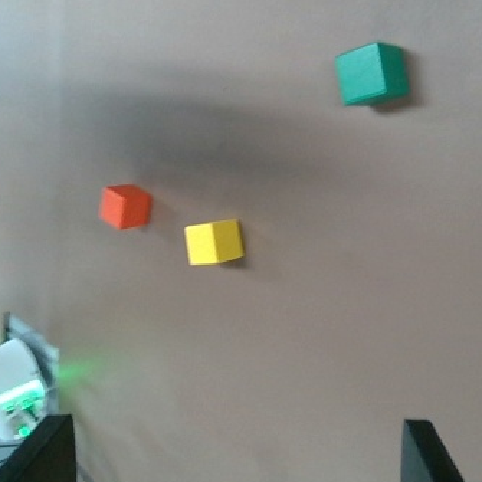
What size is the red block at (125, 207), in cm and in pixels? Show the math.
Real size ≈ 7.2 cm
Edges: (101, 207), (150, 207)
Apparent size = 150 − 101 = 49 px
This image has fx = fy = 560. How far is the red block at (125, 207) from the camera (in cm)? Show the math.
Depth = focal length × real size / apparent size = 560 × 7.2 / 49 = 82.3 cm
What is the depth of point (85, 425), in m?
1.048
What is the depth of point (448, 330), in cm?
57.0
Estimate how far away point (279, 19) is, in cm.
63.8
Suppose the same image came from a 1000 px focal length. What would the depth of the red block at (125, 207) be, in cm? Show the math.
Depth = focal length × real size / apparent size = 1000 × 7.2 / 49 = 146.9 cm
